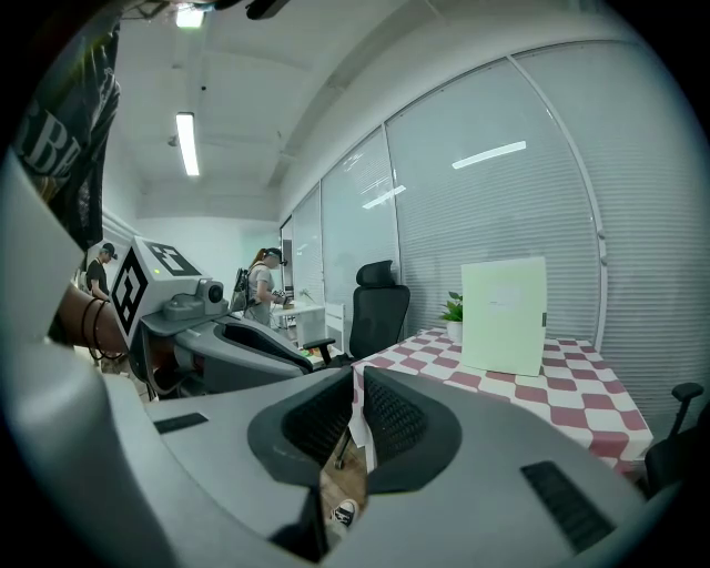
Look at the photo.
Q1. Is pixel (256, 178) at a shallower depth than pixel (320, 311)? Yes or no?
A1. no

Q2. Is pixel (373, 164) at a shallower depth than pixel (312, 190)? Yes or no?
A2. yes

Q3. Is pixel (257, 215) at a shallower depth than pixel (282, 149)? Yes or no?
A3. no

